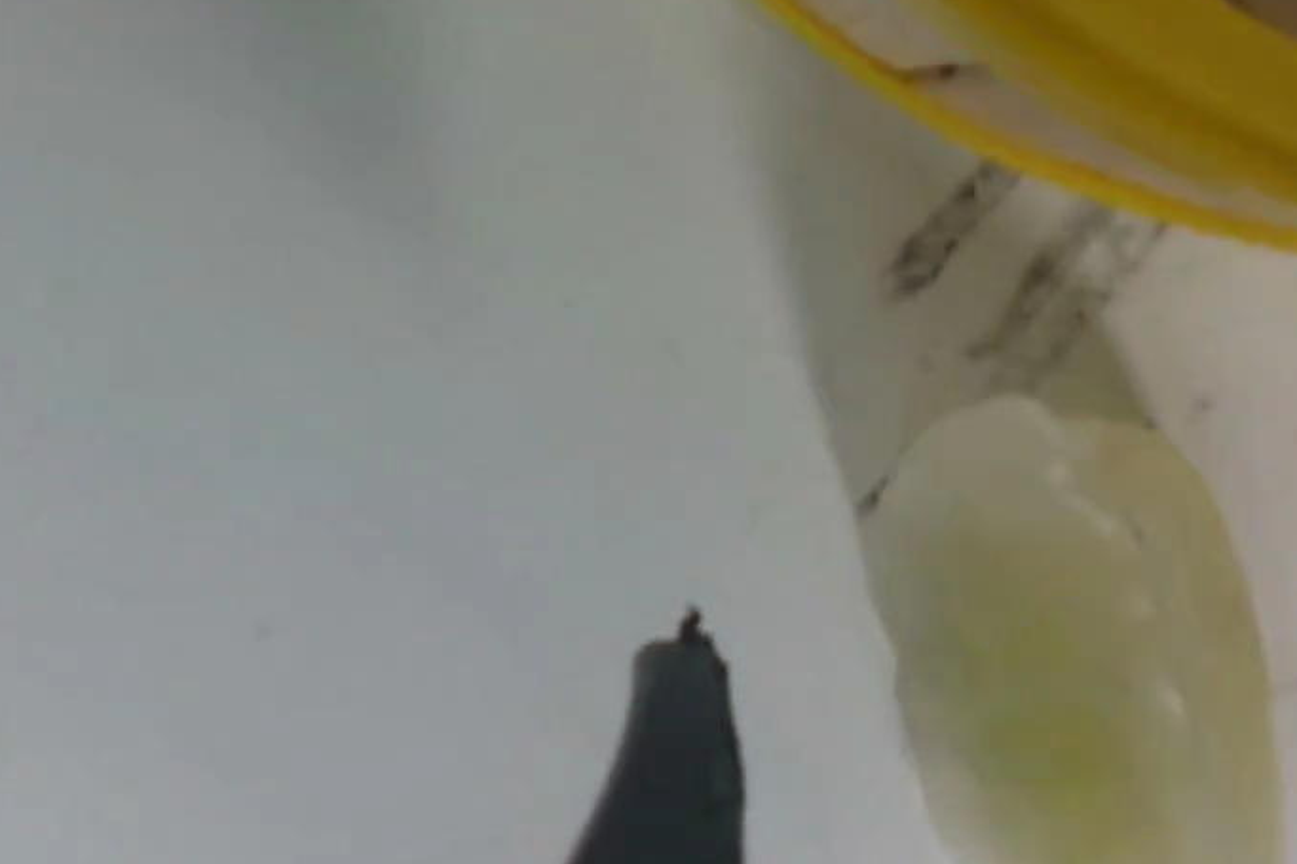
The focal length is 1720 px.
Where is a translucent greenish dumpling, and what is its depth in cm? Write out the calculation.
Location: (1058, 585)
Endpoints: (911, 750), (1263, 668)
Size in the image = √((1263 − 911)² + (750 − 668)²) = 361 px
True size ≈ 3.3 cm
Depth = focal length × true size ÷ size in the image = 1720 × 3.3 ÷ 361 = 15.7 cm
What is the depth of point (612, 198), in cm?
16.4
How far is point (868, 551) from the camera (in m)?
0.17
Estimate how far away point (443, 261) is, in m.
0.17
